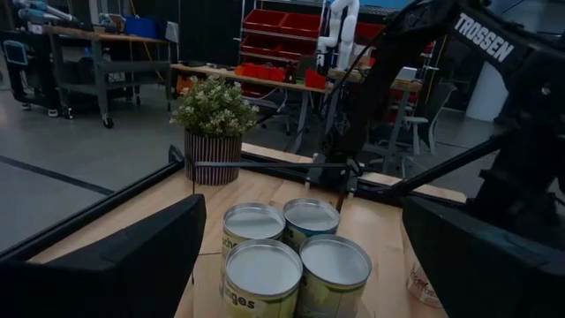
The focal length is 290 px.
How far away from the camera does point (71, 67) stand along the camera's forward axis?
3.393m

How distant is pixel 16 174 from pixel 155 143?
3.876 feet

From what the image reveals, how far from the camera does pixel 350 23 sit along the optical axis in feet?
7.399

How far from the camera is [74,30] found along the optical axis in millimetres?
3117

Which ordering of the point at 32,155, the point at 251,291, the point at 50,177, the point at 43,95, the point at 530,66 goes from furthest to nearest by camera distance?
the point at 43,95, the point at 32,155, the point at 50,177, the point at 530,66, the point at 251,291

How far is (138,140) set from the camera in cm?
313.1

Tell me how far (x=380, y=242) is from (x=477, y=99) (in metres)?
5.495

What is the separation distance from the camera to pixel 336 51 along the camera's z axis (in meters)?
2.647

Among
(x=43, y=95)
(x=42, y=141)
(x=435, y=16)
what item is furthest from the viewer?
(x=43, y=95)

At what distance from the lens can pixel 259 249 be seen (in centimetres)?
27.4

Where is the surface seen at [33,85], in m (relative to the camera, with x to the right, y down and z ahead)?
(-3.050, -0.925, 3.430)

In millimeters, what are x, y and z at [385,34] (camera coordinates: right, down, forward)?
(175, -219, 491)

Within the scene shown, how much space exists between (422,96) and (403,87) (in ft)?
2.533

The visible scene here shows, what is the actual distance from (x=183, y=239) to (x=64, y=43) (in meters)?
4.371

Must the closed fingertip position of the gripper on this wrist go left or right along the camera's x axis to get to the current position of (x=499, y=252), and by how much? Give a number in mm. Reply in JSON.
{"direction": "right", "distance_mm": 40}

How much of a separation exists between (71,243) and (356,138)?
1.829 feet

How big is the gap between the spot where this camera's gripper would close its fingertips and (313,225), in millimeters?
219

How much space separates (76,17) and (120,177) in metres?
2.450

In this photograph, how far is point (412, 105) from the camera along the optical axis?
2.745 meters

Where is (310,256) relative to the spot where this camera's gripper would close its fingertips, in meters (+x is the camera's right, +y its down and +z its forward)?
(0.014, 0.071, 0.160)

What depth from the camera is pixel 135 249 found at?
0.208 ft

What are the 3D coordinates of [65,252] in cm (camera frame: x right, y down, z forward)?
(-32.3, 13.4, 41.8)

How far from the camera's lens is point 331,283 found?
239 millimetres

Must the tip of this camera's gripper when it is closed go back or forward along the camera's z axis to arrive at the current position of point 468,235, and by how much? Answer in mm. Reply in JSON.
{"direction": "back", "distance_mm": 34}

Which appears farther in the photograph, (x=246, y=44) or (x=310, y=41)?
(x=246, y=44)

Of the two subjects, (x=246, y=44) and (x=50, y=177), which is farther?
(x=246, y=44)

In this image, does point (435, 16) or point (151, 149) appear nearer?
point (435, 16)
